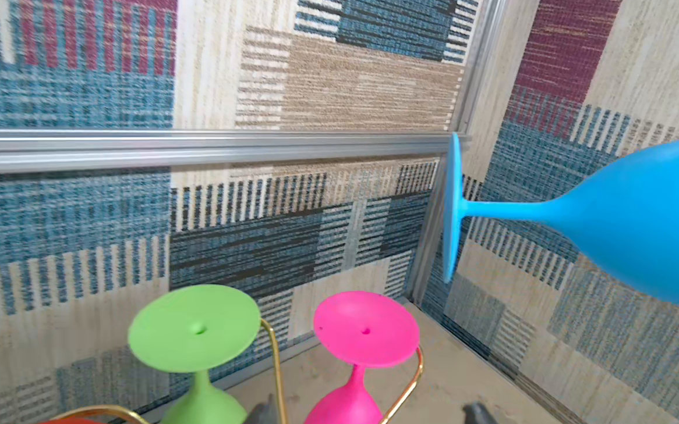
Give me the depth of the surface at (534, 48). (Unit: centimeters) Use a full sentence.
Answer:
Seen from the camera, the surface at (534, 48) lies at a depth of 67.9 centimeters.
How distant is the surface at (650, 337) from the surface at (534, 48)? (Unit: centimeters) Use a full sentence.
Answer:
The 3D distance between the surface at (534, 48) and the surface at (650, 337) comes to 50.0 centimeters.
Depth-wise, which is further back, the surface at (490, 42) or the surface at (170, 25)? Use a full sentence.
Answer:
For the surface at (490, 42) versus the surface at (170, 25), the deeper object is the surface at (490, 42).
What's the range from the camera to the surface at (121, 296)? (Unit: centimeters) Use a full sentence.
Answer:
Along the camera's viewing axis, the surface at (121, 296) is 52.2 centimeters out.
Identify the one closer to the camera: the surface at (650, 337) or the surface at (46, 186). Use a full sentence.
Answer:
The surface at (650, 337) and the surface at (46, 186) differ in depth, and the closer of them is the surface at (46, 186).
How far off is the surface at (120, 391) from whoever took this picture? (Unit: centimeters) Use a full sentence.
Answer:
Seen from the camera, the surface at (120, 391) lies at a depth of 57.3 centimeters.
